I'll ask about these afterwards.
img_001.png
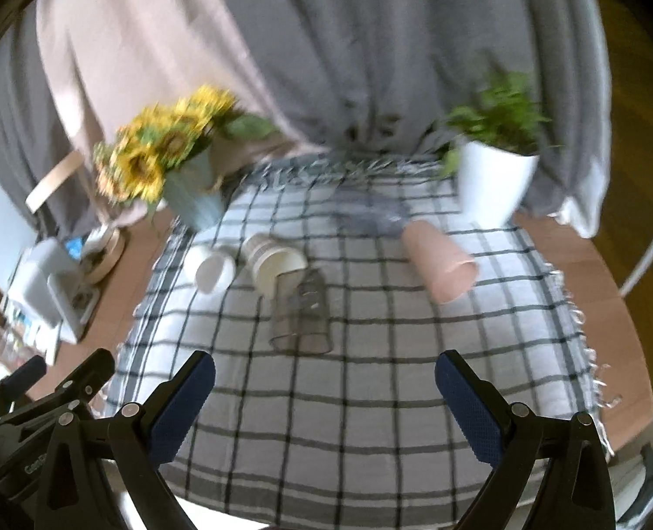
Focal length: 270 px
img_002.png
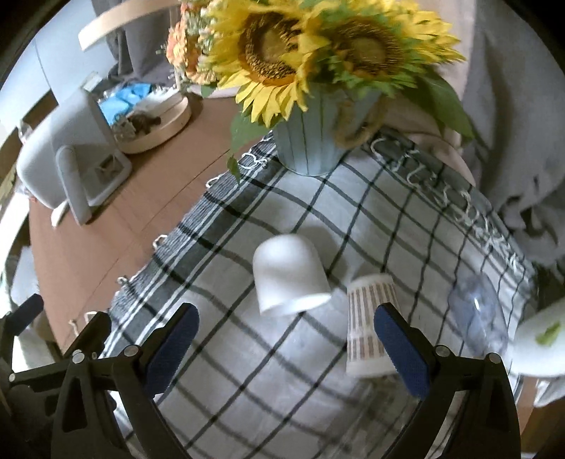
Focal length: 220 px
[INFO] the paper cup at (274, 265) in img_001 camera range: 32.7 cm
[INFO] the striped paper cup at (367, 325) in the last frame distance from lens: 16.7 cm
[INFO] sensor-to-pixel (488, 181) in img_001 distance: 33.7 cm
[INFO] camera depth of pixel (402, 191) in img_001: 49.3 cm
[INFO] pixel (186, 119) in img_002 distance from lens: 33.8 cm
